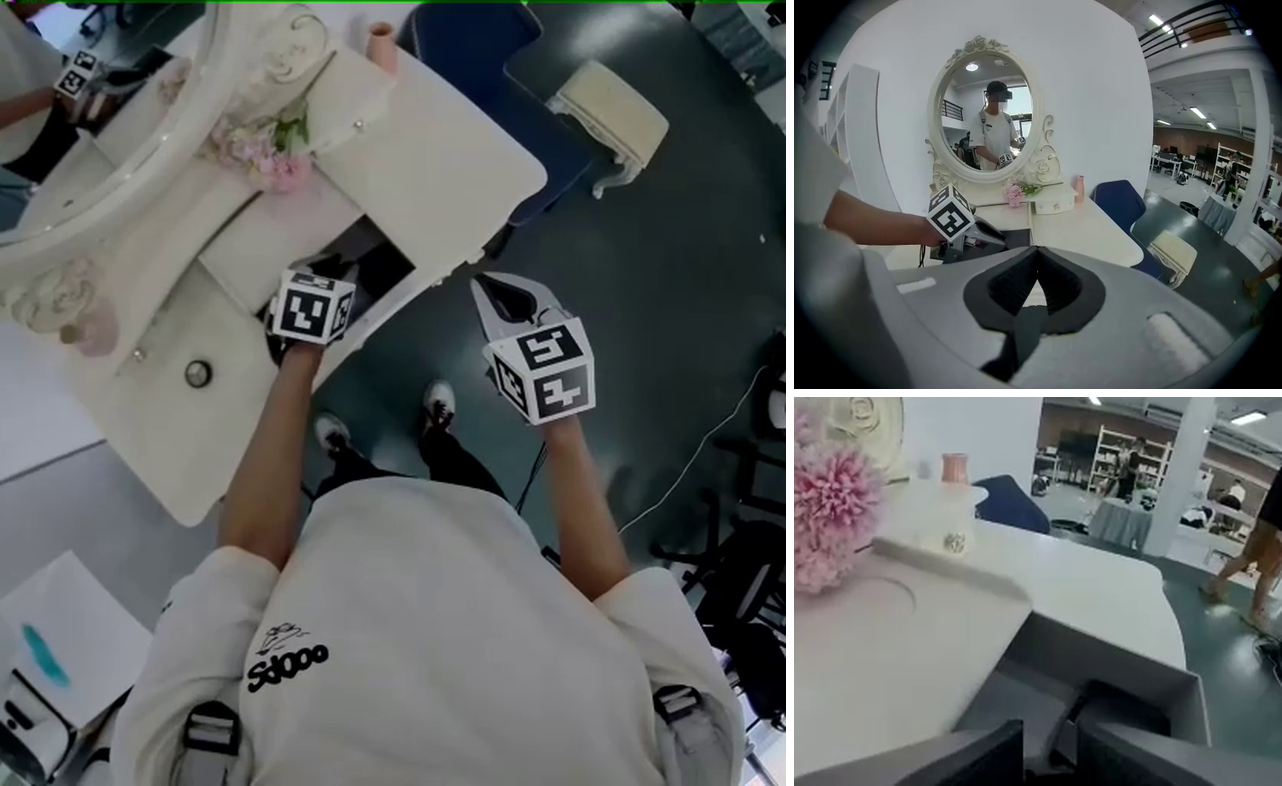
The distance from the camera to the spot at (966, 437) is 46 centimetres.
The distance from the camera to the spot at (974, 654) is 12 centimetres.
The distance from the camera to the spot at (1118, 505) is 266 centimetres.
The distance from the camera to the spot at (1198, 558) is 286 centimetres.
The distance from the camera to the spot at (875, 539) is 18 centimetres.
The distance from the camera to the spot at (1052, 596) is 30 centimetres.
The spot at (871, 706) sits 8 centimetres from the camera.
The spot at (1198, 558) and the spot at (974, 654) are 347 centimetres apart.
